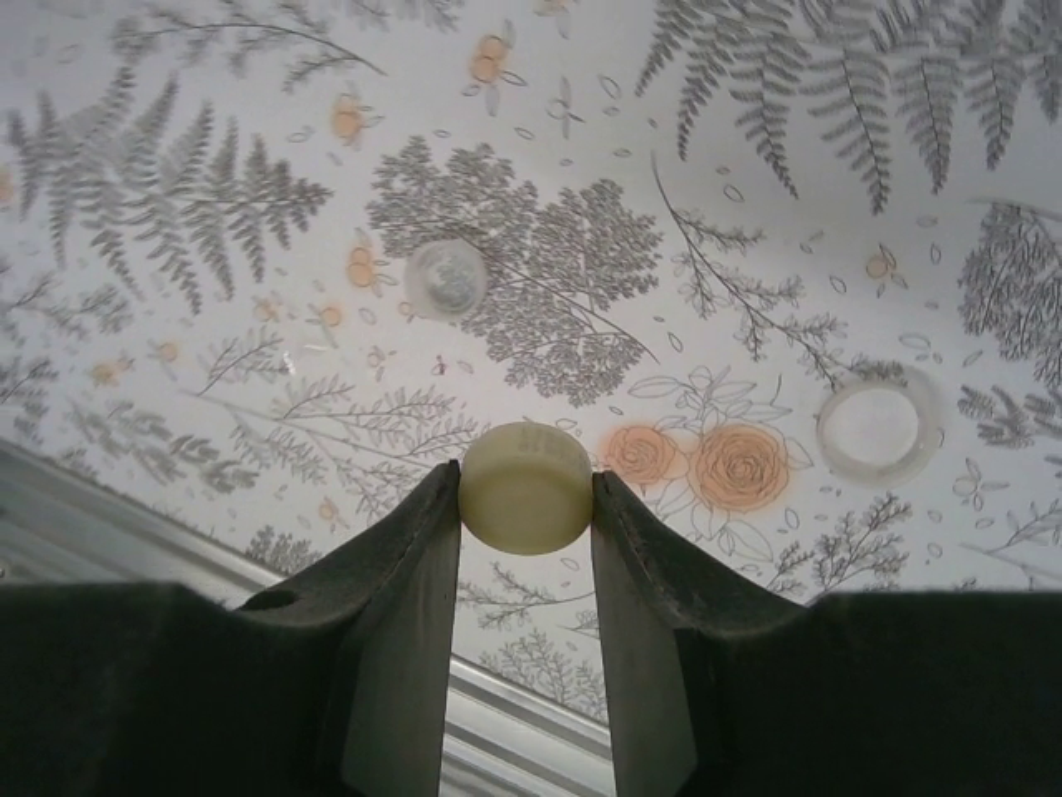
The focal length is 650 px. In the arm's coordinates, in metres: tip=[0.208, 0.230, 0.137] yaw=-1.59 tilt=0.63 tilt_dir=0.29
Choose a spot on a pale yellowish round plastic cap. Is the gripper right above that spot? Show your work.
Pale yellowish round plastic cap: pixel (525, 485)
Where the gripper would land: (526, 479)
Gap right in the picture ≈ 0.004 m
Gap up in the picture ≈ 0.004 m
Picture right, in the arm's axes = (cos(yaw), sin(yaw)) = (cos(-1.59), sin(-1.59)) = (-0.019, -1.000)
Picture up, in the arm's axes = (-sin(yaw), cos(yaw)) = (1.000, -0.019)
Move = gap right × picture right + gap up × picture up = 0.004 × (-0.019, -1.000) + 0.004 × (1.000, -0.019) = (0.004, -0.004) m
Target = tip + move = (0.208, 0.230) + (0.004, -0.004) = (0.212, 0.226) m
Distance to move = √(0.004² + (-0.004)²) = 0.006 m
Lined up (within 0.02 m)? 0.006 < 0.02, so yes
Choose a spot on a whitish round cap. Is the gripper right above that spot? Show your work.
Whitish round cap: pixel (880, 425)
Where the gripper would land: (526, 479)
Gap right in the picture ≈ 0.110 m
Gap up in the picture ≈ -0.021 m, ignoring height (the point only appears above the landing spot because of the viewpoint)
Picture right, in the arm's axes = (cos(yaw), sin(yaw)) = (cos(-1.59), sin(-1.59)) = (-0.019, -1.000)
Picture up, in the arm's axes = (-sin(yaw), cos(yaw)) = (1.000, -0.019)
Move = gap right × picture right + gap up × picture up = 0.110 × (-0.019, -1.000) + (-0.021) × (1.000, -0.019) = (-0.023, -0.110) m
Target = tip + move = (0.208, 0.230) + (-0.023, -0.110) = (0.185, 0.120) m
Distance to move = √((-0.023)² + (-0.110)²) = 0.112 m
Lined up (within 0.02 m)? 0.112 ≥ 0.02, so no
